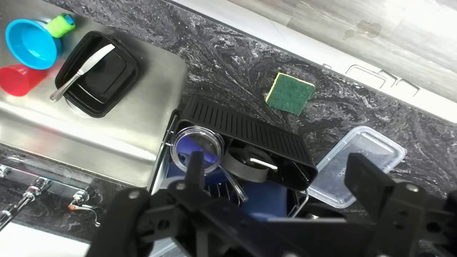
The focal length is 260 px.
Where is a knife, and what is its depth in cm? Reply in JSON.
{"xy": [84, 68], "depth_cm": 69.0}
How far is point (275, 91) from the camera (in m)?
0.552
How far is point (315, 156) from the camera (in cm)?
64.4
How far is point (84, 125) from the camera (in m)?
0.787
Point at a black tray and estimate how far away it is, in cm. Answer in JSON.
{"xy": [112, 69], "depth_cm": 70.0}
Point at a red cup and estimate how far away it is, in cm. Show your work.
Pixel: (20, 79)
Edges: (18, 96), (25, 65)
Size in the image = sqrt((25 - 18)^2 + (96 - 65)^2) = 32 px
Actual size: about 8.1 cm
Distance = focal length * actual size / size in the image = 260 * 8.1 / 32 = 65.8 cm
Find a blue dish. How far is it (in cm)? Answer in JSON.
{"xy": [33, 44], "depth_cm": 66.3}
